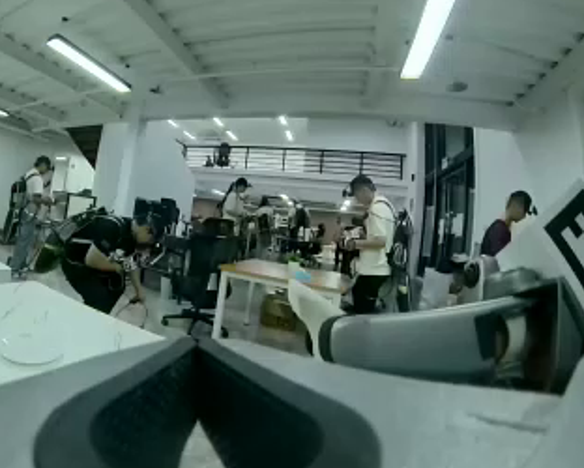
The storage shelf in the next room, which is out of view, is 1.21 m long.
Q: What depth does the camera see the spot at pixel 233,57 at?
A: 9 feet.
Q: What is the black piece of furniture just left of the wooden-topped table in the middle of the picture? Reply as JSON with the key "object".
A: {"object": "office chair"}
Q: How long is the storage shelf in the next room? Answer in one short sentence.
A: The storage shelf in the next room is 1.21 m long.
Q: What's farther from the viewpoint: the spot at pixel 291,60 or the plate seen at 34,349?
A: The spot at pixel 291,60.
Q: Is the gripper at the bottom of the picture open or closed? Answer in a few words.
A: It looks slightly open.
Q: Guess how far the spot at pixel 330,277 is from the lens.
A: 8 feet.
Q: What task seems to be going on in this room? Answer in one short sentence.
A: Several people wearing backpacks and head-mounted gear seem to be working with equipment, but the exact task isn't clear.
